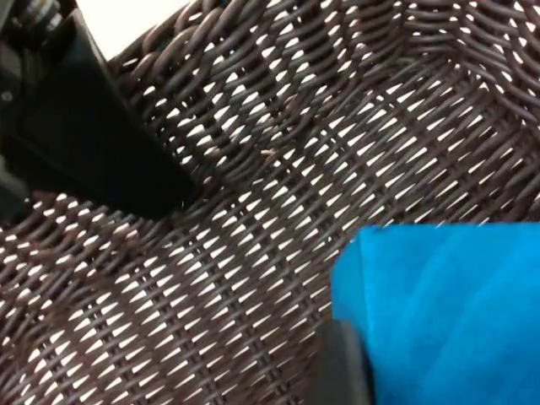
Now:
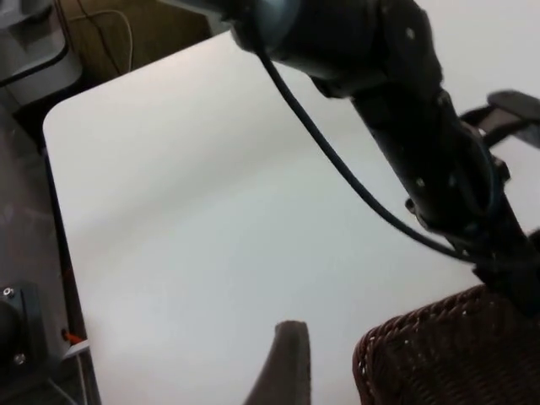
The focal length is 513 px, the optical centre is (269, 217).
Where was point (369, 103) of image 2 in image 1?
moved
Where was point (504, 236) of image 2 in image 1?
moved
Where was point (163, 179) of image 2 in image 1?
out of view
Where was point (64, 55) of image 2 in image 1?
out of view
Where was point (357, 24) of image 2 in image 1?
moved
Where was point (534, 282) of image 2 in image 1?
moved
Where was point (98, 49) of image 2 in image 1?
out of view
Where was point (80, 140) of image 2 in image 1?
out of view
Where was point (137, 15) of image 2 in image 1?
out of view
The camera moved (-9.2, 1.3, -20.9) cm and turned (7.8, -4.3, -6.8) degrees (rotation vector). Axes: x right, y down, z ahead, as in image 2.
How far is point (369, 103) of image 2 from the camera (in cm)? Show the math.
Match in image 1: it moved, so can't triangulate
Estimated depth ≈ 33.4 cm
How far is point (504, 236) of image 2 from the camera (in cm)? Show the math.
Match in image 1: it moved, so can't triangulate
Estimated depth ≈ 37.1 cm
